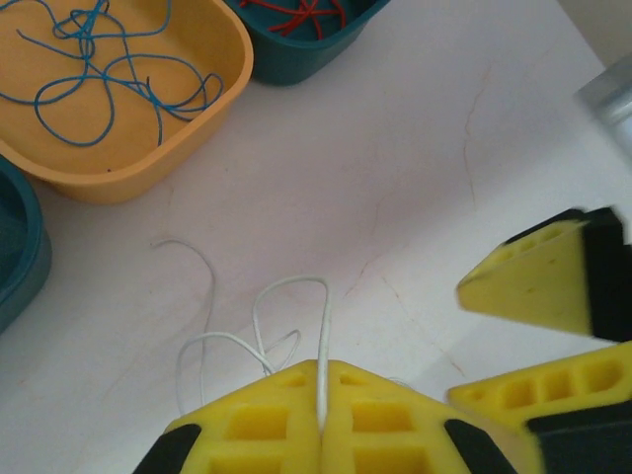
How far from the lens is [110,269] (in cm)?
25.1

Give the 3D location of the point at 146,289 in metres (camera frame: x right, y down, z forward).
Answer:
(-0.112, 0.035, 0.254)

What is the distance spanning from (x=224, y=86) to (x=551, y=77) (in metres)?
0.393

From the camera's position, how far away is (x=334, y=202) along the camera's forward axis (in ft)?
1.039

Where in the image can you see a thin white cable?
(325, 321)

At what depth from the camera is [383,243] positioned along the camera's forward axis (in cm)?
32.0

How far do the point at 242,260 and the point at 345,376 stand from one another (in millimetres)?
208

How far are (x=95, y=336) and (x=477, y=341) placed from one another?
11.21 inches

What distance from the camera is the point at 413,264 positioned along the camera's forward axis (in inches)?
12.75

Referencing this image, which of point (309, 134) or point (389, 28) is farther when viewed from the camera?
point (389, 28)

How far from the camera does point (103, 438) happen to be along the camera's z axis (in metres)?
0.224

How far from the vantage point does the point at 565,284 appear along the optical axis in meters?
0.178

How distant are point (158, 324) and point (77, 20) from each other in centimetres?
23.4

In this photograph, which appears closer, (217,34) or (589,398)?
(589,398)

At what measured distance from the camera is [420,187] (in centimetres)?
34.9

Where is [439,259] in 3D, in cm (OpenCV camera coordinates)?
(10.6, 2.0, 33.4)

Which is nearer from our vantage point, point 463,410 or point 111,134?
point 463,410

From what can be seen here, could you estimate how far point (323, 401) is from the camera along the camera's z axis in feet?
0.230
